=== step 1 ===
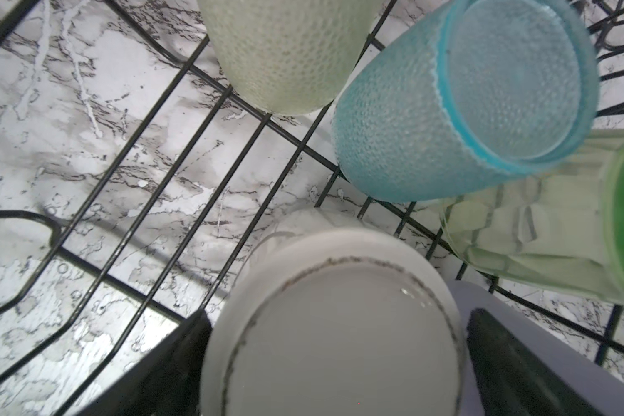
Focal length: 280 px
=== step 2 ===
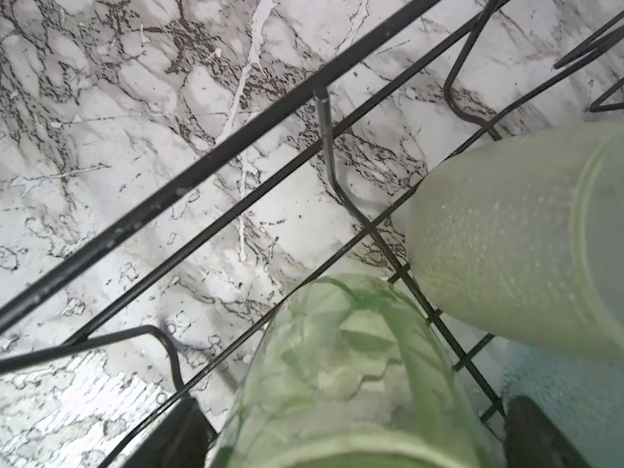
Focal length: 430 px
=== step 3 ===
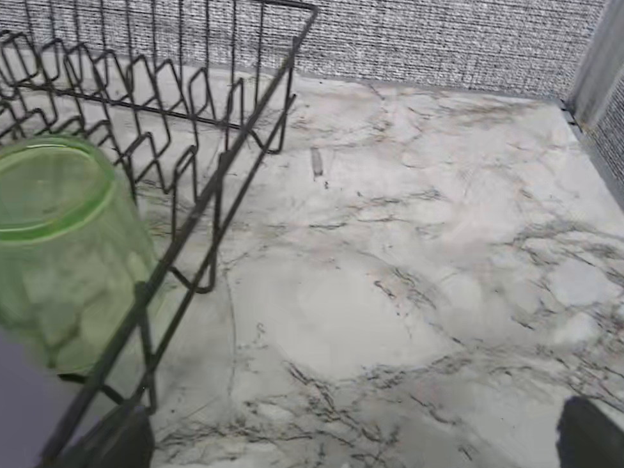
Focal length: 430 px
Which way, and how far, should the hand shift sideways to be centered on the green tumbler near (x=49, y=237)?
Left by 4.8 in.
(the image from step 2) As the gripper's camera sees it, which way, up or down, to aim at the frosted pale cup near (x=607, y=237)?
Up.
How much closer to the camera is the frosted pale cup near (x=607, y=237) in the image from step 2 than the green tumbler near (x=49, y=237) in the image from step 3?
3.0 in.
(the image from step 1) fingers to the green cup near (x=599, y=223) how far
3.8 in.
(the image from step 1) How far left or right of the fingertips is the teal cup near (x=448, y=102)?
Right by 1.2 in.
